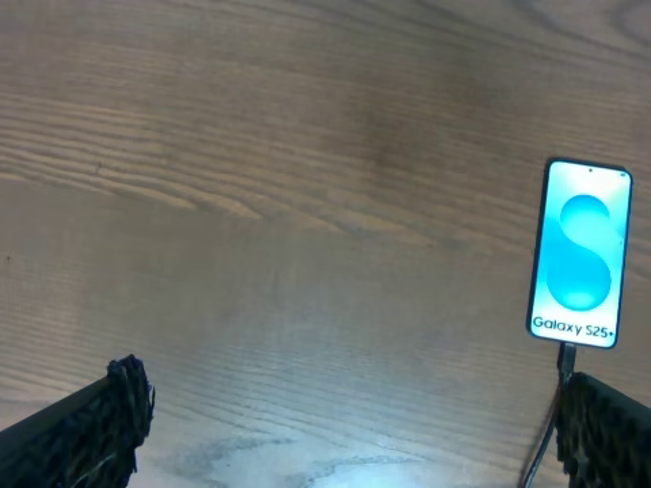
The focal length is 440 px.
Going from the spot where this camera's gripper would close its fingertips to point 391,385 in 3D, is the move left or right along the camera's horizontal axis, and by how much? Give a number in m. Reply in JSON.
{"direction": "right", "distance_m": 0.051}

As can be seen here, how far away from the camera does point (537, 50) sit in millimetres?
398

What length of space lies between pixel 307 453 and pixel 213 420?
84 mm

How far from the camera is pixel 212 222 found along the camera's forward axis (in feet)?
1.31

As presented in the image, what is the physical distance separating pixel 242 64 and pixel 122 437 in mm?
385

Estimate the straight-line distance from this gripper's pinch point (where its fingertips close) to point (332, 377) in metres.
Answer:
0.29

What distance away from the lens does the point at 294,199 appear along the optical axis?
39.7 centimetres

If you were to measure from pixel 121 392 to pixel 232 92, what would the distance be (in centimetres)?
36.6

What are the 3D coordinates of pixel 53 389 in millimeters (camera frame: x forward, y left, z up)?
(393, 234, -126)

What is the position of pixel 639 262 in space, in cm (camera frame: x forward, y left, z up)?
(36.8, -27.6, -1.6)

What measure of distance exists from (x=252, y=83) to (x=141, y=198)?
0.15 meters

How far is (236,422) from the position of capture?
0.38 m

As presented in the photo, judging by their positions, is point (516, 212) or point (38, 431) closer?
point (38, 431)

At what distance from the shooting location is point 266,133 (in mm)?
407

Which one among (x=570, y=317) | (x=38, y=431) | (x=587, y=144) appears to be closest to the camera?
(x=38, y=431)

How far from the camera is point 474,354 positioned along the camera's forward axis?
37.0 cm

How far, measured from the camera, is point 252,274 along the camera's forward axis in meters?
0.39

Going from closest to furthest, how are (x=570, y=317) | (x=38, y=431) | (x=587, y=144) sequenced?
(x=38, y=431)
(x=570, y=317)
(x=587, y=144)

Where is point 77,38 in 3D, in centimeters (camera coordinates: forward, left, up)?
(43.3, 23.6, 19.6)

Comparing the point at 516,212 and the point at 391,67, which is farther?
the point at 391,67

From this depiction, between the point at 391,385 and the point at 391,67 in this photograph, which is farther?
the point at 391,67

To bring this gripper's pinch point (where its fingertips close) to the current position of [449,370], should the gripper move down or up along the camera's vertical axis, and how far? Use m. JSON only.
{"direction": "down", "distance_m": 0.074}

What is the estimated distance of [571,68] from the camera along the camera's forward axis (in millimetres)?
394

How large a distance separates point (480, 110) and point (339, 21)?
15.7 cm

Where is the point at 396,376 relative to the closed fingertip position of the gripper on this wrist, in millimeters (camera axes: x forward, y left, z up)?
(278, -56, -79)

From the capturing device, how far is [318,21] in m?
0.42
